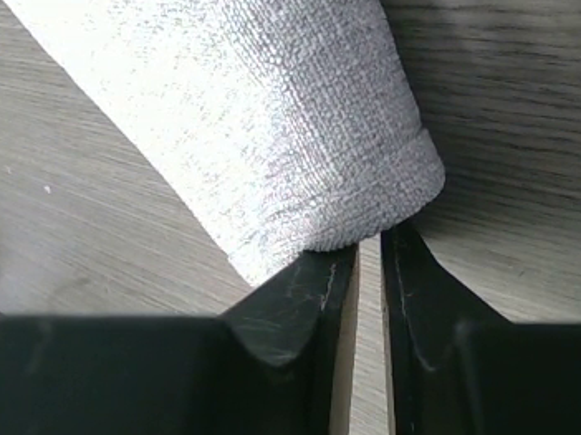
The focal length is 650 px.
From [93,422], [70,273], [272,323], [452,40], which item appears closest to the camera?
[93,422]

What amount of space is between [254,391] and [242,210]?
87 mm

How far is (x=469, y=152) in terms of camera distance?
0.124 m

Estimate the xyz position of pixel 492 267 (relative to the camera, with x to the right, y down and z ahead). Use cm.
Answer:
(4.4, 1.1, 13.9)

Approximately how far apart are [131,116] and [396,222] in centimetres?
6.7

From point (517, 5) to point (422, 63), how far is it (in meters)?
0.024

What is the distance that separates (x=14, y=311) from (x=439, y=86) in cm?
44.9

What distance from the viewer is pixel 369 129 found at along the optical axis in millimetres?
113

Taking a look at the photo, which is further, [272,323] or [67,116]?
[67,116]

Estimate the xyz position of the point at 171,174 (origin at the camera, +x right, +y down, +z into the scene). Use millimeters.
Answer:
(-26, -10, 151)

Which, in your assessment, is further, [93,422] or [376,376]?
[376,376]

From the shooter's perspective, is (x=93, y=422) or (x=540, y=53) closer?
(x=93, y=422)

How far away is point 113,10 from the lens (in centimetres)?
13.2

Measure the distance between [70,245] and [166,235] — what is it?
0.101 meters

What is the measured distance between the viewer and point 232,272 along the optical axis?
0.226 m

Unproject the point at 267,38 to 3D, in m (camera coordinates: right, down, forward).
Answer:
(-0.004, -0.031, 0.110)

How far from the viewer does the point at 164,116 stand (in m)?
0.139

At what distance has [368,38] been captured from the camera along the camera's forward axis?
0.110 metres

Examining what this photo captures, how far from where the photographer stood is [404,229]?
0.126m

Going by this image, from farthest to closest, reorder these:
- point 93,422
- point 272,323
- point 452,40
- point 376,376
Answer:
1. point 376,376
2. point 452,40
3. point 272,323
4. point 93,422

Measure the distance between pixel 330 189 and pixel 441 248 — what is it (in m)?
0.042

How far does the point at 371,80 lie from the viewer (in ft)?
0.366

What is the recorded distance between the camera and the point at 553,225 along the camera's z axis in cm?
12.0
